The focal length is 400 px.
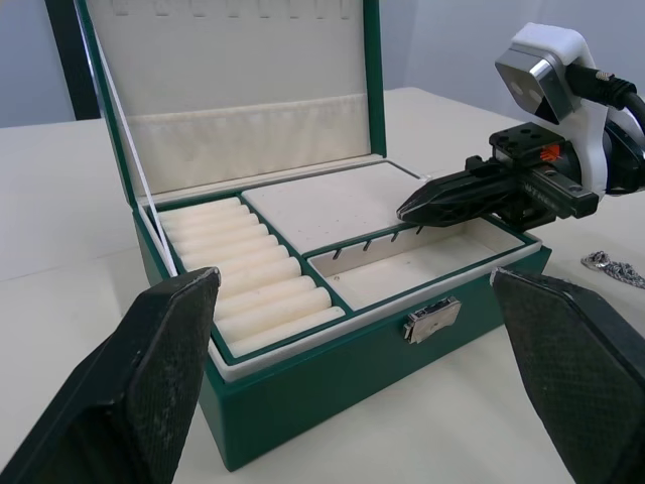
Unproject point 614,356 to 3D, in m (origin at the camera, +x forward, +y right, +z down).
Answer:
(0.061, 0.046, 0.018)

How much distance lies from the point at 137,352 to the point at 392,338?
0.155m

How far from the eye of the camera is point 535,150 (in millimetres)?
231

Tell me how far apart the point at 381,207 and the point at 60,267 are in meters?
0.249

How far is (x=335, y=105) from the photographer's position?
0.351 metres

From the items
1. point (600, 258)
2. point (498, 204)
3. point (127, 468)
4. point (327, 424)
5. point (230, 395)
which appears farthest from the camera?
point (600, 258)

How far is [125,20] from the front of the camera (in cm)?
26.0

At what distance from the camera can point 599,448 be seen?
0.065 metres

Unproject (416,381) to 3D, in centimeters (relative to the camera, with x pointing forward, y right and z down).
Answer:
(23.1, 5.6, 8.1)

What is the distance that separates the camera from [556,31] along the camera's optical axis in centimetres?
20.1

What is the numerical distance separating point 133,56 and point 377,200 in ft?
0.637

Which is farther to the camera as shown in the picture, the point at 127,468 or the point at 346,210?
the point at 346,210

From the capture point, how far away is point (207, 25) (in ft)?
0.938

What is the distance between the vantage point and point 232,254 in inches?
9.29

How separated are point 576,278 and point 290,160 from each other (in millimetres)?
257

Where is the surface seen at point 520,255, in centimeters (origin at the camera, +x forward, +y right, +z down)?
(24.0, 12.1, 0.8)

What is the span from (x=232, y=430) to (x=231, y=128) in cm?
22.2

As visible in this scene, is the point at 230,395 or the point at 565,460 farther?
the point at 230,395

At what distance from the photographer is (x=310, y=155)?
0.351 meters

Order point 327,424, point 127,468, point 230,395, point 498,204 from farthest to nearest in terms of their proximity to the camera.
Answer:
point 498,204, point 327,424, point 230,395, point 127,468

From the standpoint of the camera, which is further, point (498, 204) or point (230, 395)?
point (498, 204)

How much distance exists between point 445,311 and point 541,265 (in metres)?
0.097

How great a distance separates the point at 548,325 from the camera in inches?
3.01
